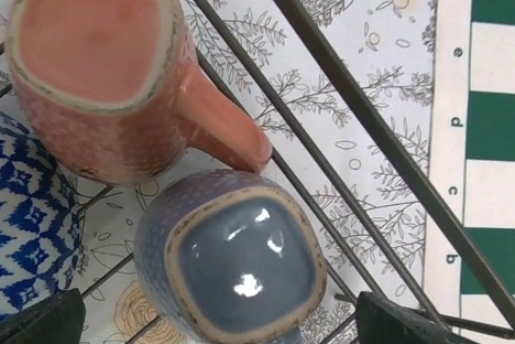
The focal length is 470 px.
Scanning upward from the bottom edge of the image, which of the grey mug at (231, 270) or the pink mug at (121, 99) do you hit last? Format: JSON

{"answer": "the pink mug"}

Printing this photo line by line beginning at the top, would the grey mug at (231, 270) start printing later than the pink mug at (121, 99)? Format: JSON

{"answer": "yes"}

Suppose a caption reads 'the pink mug at (121, 99) appears on the right side of the grey mug at (231, 270)'. Is the caption correct? Format: JSON

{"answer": "no"}

Someone told to hand over the right one of the pink mug at (121, 99) and the grey mug at (231, 270), as seen in this photo, gives the pink mug at (121, 99). Was that wrong? Format: JSON

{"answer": "yes"}

